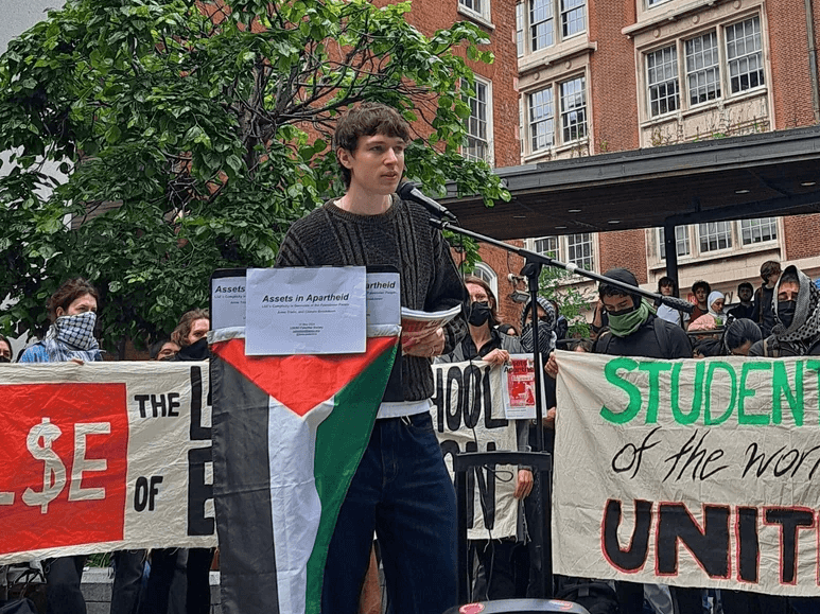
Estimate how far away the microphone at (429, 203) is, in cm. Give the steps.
Opposite edges: (397, 186), (457, 220)
Actual span across the line of sight ~ 24.0 cm
Apparent span = sqrt((457 - 397)**2 + (220 - 186)**2) = 69 px
Focal length ~ 1140 px
Distance = focal length * actual span / apparent span = 1140 * 24.0 / 69 = 396.5 cm
